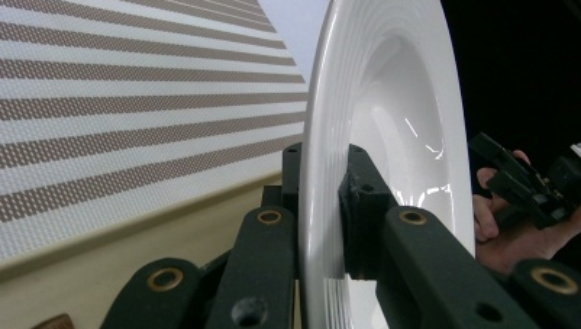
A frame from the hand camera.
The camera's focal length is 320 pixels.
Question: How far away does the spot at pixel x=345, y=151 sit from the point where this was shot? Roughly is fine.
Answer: ~9cm

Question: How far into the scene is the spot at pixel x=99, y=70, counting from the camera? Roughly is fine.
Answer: ~18cm

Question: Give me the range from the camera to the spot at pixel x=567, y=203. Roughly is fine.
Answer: ~37cm

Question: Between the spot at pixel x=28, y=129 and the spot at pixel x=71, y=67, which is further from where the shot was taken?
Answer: the spot at pixel x=71, y=67

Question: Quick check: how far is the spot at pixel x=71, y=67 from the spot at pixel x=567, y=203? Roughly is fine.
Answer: ~49cm

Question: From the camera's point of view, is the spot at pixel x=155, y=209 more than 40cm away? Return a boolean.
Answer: false

